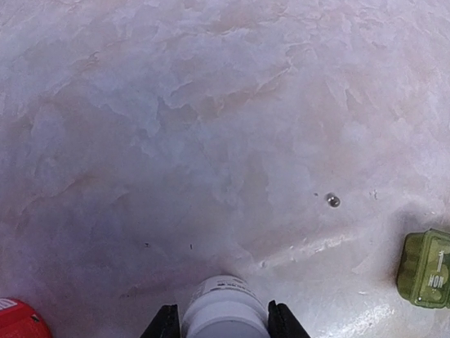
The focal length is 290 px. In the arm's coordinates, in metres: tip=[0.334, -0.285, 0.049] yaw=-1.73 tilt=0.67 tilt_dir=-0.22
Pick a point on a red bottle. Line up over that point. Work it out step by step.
Red bottle: pixel (2, 337)
Where the gripper would land: (223, 316)
Error right in the picture ≈ -0.100 m
Error up in the picture ≈ -0.022 m
Picture right, in the arm's axes = (cos(yaw), sin(yaw)) = (cos(-1.73), sin(-1.73)) = (-0.159, -0.987)
Picture up, in the arm's axes = (-sin(yaw), cos(yaw)) = (0.987, -0.159)
Move = error right × picture right + error up × picture up = -0.100 × (-0.159, -0.987) + (-0.022) × (0.987, -0.159) = (-0.006, 0.102) m
Target = tip + move = (0.334, -0.285) + (-0.006, 0.102) = (0.328, -0.183) m
Distance to move = √((-0.006)² + 0.102²) = 0.102 m
Lined up to begin with (within 0.02 m)? 0.102 ≥ 0.02, so no
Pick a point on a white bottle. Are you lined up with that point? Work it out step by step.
White bottle: pixel (227, 325)
Where the gripper would land: (223, 316)
Error right in the picture ≈ 0.001 m
Error up in the picture ≈ 0.002 m
Picture right, in the arm's axes = (cos(yaw), sin(yaw)) = (cos(-1.73), sin(-1.73)) = (-0.159, -0.987)
Picture up, in the arm's axes = (-sin(yaw), cos(yaw)) = (0.987, -0.159)
Move = error right × picture right + error up × picture up = 0.001 × (-0.159, -0.987) + 0.002 × (0.987, -0.159) = (0.002, -0.001) m
Target = tip + move = (0.334, -0.285) + (0.002, -0.001) = (0.336, -0.286) m
Distance to move = √(0.002² + (-0.001)²) = 0.002 m
Lined up (within 0.02 m)? 0.002 < 0.02, so yes
